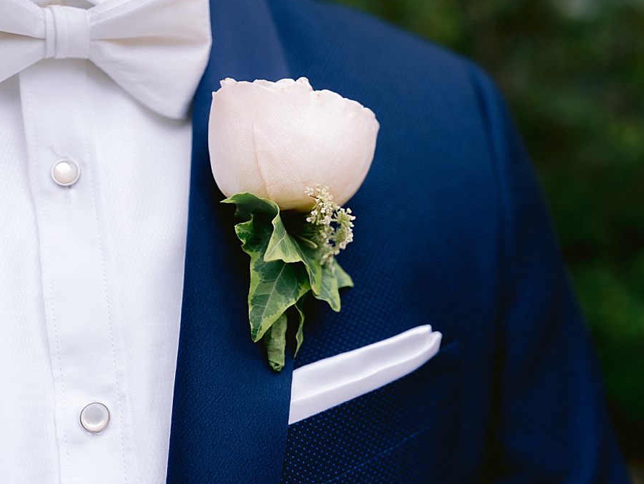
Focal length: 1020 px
1. Is the gap between the camera and the white pocket square seen at (359, 371) smaller than 10in? Reply YES or NO.
NO
2. The spot at pixel (323, 352) vs the spot at pixel (560, 319), which is nearer the lens?
spot at pixel (323, 352)
3. The white bow tie seen at (31, 32) — depth (inches)? Number only.
15.7
4. Depth of the spot at pixel (154, 254) from the viewer (inches)? Number only.
16.1
5. Please determine how far apart the white pocket square seen at (359, 371) and the white bow tie seen at (31, 32) are. Give it in inches. Number only.
7.5
6. how far the spot at pixel (154, 254) from the spot at pixel (247, 196)
Give it in inches. Number only.
2.0
